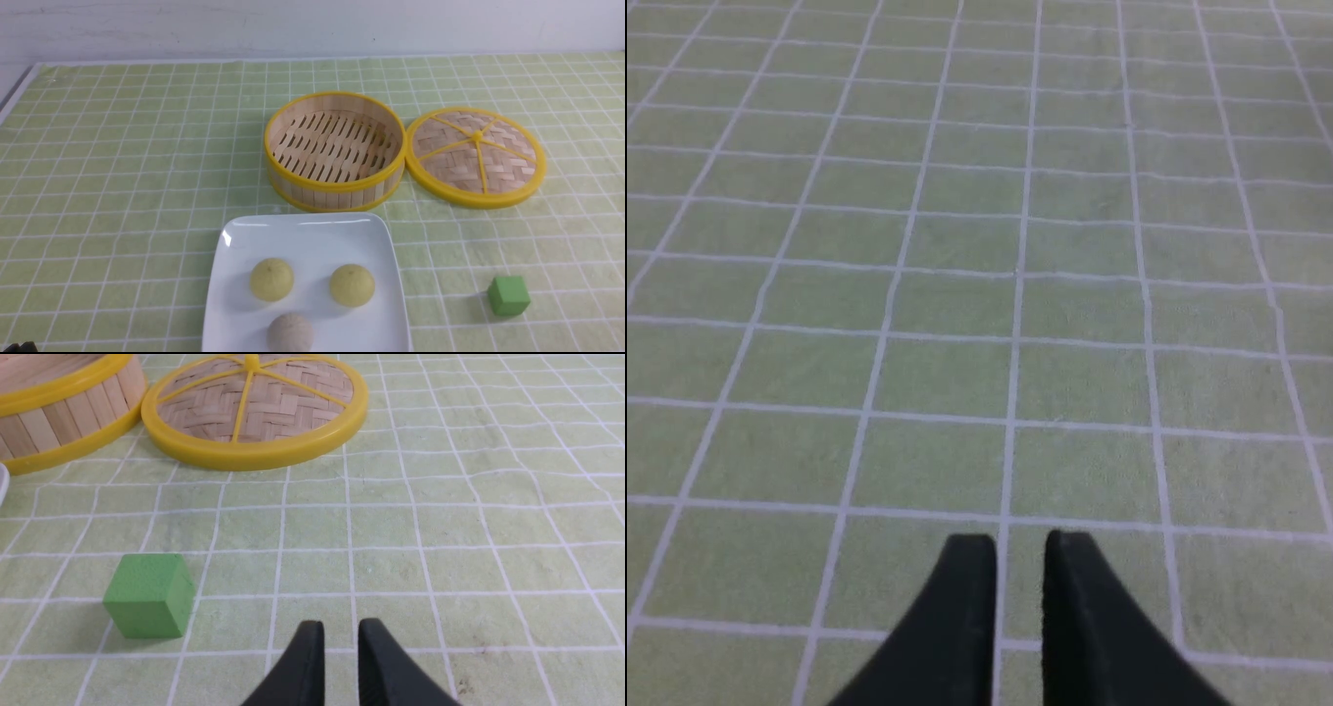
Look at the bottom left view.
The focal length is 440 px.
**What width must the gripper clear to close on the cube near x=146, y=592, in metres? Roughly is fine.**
A grasp on the cube near x=146, y=592 requires a jaw opening of about 0.05 metres.

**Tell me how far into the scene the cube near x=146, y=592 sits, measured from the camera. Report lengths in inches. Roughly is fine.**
The cube near x=146, y=592 sits 9 inches from the camera.

